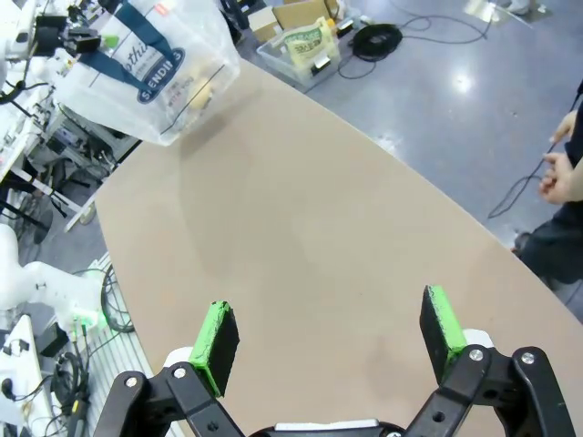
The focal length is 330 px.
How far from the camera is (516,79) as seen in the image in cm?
168.8

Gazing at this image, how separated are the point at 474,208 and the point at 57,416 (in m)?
1.72

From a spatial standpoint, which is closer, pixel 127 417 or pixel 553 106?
pixel 127 417

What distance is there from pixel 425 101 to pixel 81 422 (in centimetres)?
214.3

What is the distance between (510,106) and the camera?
1.62 metres

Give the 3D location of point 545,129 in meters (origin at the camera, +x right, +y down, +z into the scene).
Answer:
(1.449, -0.557, 1.482)

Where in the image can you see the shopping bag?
(149, 65)

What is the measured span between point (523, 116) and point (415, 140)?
0.72 meters

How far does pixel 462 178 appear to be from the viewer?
4.968 feet

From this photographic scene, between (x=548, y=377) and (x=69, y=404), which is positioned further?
(x=69, y=404)

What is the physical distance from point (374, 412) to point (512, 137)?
1.75 metres

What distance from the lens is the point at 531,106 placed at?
1574 millimetres

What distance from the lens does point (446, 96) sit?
1786 mm

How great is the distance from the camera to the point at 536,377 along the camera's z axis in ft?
0.23

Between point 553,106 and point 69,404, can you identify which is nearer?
point 69,404

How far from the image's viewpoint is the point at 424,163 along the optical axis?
1618mm

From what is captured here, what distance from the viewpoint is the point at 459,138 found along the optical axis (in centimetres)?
162.3

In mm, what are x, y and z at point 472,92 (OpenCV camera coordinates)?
(1101, -832, 1751)
